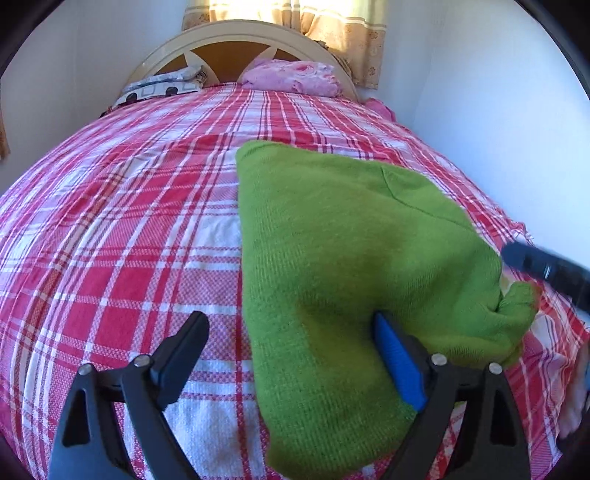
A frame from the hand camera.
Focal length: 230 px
The patterned pillow near column 161, row 86 is at a depth of 36.6 inches.
Depth-wise, the pink pillow near column 291, row 79 exceeds the green knitted garment near column 350, row 240 by 33.0 inches.
In the comparison between point column 143, row 333 and point column 149, row 261, the closer to the camera is point column 143, row 333.
